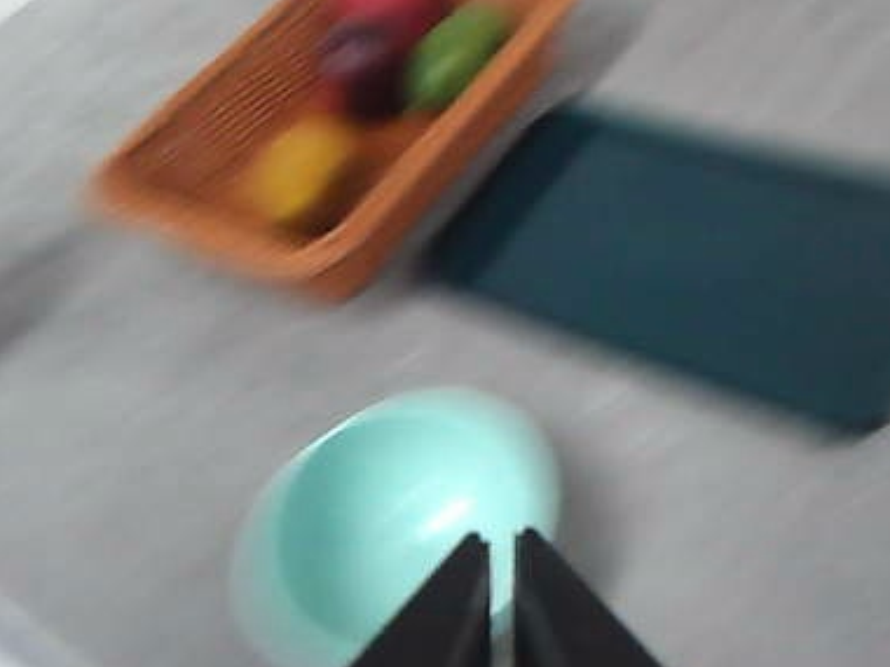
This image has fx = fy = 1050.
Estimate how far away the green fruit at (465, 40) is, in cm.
64.9
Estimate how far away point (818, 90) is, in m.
0.63
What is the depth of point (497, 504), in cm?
46.2
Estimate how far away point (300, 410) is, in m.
0.55
